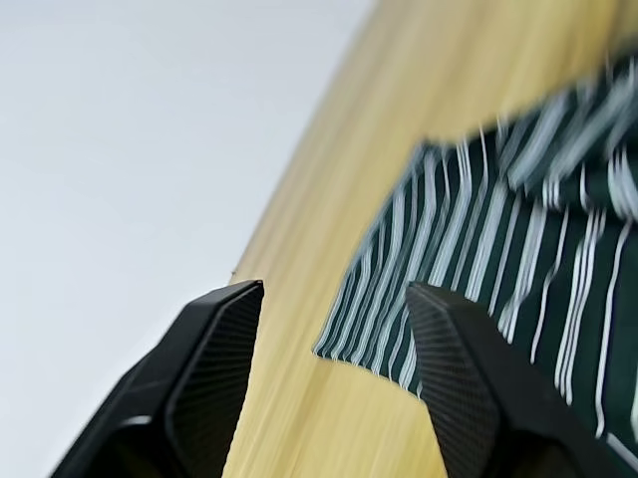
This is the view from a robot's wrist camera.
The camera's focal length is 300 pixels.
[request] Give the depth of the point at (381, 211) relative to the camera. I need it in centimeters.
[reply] Maybe 40.2 centimeters.
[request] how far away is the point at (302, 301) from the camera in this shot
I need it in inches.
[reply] It's 17.8 inches away.
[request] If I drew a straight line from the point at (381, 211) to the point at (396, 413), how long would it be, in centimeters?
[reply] I'd say 24.6 centimeters.
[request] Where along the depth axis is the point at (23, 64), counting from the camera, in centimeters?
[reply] 53.5 centimeters.
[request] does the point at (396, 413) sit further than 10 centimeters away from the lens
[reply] yes
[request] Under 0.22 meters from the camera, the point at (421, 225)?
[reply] no
